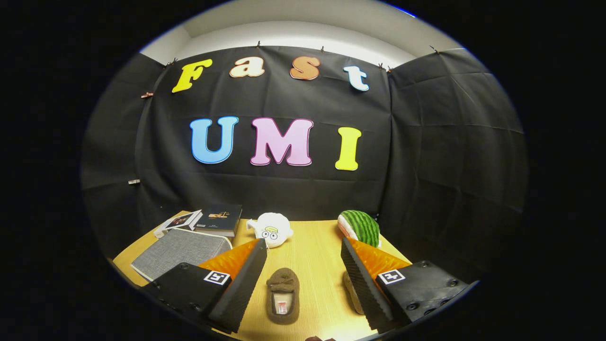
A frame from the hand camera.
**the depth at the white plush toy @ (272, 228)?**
Approx. 55.0cm.

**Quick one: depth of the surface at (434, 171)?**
Approx. 68.1cm.

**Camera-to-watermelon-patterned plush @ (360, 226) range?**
Approx. 51.5cm.

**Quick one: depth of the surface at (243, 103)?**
Approx. 74.9cm.

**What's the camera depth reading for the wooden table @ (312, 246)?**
Approx. 57.0cm.

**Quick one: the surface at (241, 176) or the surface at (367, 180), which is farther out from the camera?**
The surface at (367, 180).

